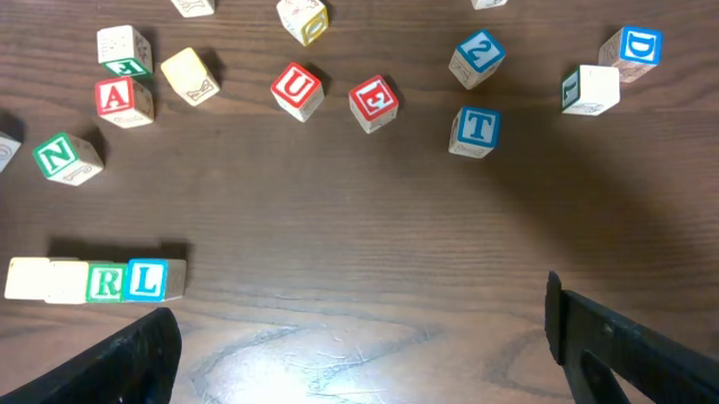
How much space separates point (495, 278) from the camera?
0.291 meters

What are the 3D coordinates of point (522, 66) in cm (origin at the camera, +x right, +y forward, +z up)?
(14.8, 32.0, 11.8)

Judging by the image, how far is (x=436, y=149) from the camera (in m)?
0.310

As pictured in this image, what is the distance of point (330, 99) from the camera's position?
1.046 ft

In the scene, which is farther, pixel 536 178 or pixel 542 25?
pixel 542 25

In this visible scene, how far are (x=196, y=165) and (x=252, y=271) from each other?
10.3 cm

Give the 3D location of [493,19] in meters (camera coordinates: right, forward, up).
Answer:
(0.125, 0.327, 0.164)

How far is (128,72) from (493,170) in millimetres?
324

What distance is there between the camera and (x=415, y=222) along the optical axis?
0.985 ft

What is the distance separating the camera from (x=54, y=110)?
0.322m

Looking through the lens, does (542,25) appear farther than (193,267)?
Yes

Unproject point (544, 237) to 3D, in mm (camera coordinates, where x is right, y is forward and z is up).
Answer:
(154, 296, -30)

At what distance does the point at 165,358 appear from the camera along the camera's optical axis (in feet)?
0.281

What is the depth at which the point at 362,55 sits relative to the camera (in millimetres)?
325

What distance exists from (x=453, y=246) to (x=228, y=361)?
0.201 m

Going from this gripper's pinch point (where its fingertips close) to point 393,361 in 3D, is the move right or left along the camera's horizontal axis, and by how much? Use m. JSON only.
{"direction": "right", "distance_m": 0.030}

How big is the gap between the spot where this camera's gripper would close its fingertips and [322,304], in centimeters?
20.4

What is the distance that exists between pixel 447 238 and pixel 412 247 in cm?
2.9

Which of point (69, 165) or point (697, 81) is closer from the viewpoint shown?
point (69, 165)

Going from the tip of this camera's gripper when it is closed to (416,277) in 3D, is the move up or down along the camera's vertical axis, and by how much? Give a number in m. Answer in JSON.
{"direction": "down", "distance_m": 0.027}

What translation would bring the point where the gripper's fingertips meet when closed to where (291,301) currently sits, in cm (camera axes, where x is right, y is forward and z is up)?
(-5.1, 19.8, -4.6)

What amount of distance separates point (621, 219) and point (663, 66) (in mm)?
145

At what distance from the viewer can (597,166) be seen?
1.002ft

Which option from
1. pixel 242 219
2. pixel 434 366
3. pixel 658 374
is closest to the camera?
pixel 658 374

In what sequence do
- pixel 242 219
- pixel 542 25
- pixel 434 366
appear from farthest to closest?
pixel 542 25 → pixel 242 219 → pixel 434 366

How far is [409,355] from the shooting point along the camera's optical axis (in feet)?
0.930

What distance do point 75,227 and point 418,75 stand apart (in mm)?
321
